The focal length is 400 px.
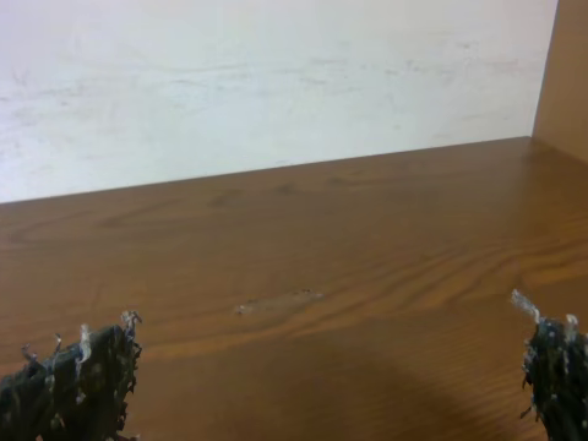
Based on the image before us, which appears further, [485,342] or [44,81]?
[44,81]

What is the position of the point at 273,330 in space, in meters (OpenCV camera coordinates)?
(-0.016, 0.091, 0.332)

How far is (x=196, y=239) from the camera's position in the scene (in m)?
0.462

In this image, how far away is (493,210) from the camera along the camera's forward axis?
0.471 meters

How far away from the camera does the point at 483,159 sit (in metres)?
0.600

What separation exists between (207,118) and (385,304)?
1.225ft

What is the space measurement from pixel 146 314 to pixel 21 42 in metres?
0.377

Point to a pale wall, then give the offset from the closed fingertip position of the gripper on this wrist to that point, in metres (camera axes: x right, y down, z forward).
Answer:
[239, 85], offset (-0.081, -0.222, 0.461)

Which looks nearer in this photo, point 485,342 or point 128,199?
point 485,342

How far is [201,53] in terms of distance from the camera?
530mm

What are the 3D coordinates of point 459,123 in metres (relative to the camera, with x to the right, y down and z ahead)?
(0.276, -0.162, 0.640)

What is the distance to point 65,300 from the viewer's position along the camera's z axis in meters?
0.386

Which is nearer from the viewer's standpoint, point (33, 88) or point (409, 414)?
point (409, 414)

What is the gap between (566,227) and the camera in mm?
426

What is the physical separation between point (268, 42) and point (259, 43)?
13mm

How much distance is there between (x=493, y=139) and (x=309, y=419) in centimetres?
59.2

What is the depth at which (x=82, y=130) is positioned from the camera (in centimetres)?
55.1

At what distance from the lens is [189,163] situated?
0.598 metres
